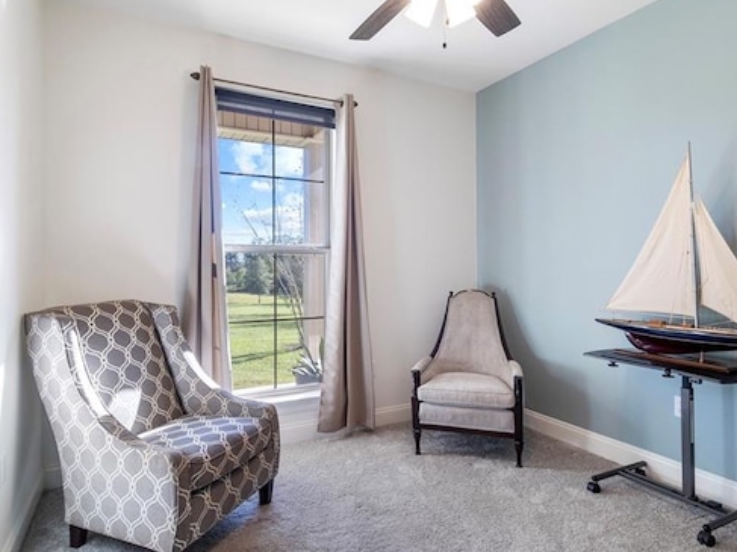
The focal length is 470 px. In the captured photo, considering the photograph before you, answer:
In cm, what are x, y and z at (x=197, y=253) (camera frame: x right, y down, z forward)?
(-102, -13, 279)

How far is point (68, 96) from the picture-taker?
257 cm

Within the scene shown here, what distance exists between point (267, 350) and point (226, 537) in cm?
140

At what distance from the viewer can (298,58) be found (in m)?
3.25

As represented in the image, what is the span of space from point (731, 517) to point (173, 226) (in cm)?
317

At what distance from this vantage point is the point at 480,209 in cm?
395

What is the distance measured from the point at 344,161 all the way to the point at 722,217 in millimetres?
2167

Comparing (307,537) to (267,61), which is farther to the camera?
(267,61)

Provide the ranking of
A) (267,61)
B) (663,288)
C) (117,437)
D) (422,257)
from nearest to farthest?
(117,437) → (663,288) → (267,61) → (422,257)

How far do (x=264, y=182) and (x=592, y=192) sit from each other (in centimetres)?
214

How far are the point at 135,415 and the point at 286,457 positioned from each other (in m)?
1.05

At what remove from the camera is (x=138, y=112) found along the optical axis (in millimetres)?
2751

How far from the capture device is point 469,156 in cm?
396

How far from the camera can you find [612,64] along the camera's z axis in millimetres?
2951

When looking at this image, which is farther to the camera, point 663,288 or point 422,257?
point 422,257

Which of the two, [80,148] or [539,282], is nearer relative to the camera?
[80,148]

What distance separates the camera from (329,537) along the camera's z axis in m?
2.03

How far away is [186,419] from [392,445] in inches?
55.7

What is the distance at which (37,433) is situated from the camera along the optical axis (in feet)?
7.84

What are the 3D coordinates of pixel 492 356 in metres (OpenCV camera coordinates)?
(0.86, 0.56, 3.34)

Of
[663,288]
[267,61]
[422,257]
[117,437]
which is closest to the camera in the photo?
[117,437]

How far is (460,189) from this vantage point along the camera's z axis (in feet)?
12.8

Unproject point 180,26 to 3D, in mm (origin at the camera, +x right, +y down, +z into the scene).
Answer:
(-1152, -1527, 2876)
